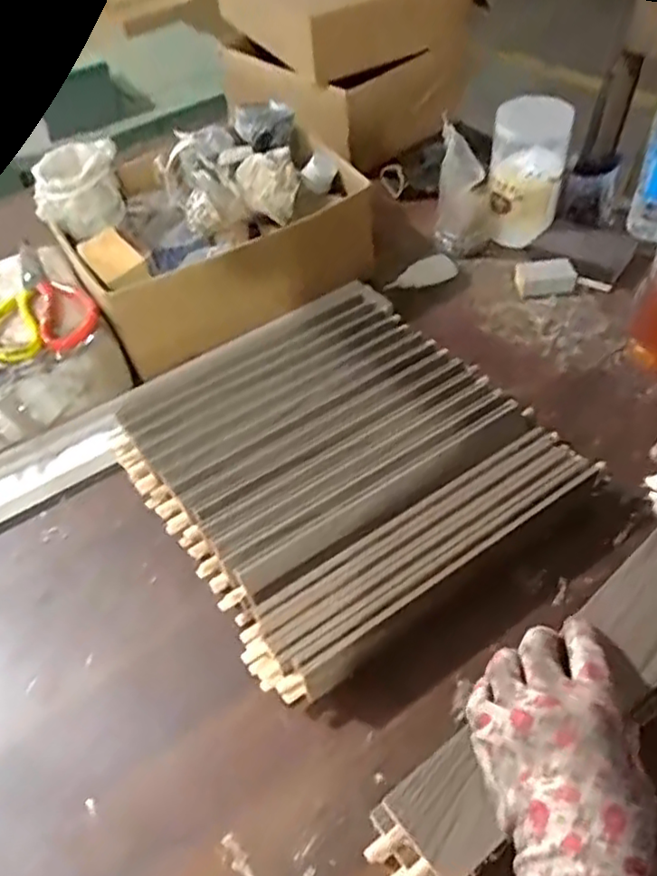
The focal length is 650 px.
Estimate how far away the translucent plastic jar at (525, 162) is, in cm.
78.3
